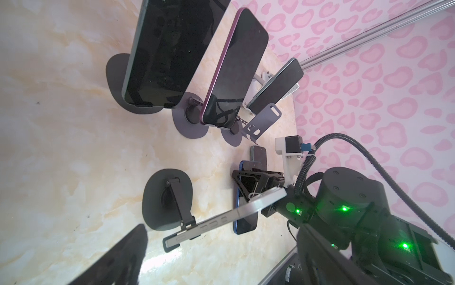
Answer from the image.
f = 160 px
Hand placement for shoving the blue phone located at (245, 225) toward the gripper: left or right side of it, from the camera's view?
right
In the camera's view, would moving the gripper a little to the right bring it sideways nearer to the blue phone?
yes
